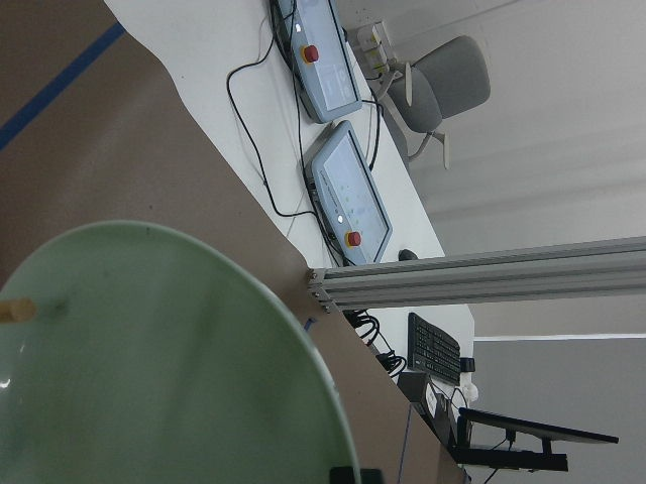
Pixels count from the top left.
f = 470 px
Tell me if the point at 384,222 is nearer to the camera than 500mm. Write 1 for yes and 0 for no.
0
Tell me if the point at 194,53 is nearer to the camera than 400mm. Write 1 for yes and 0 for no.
0
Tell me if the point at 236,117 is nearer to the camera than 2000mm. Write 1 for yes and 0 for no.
1
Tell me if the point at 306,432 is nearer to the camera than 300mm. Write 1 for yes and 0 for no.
1
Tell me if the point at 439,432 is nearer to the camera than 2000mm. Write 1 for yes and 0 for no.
1
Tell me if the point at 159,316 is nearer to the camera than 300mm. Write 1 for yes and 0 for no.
1
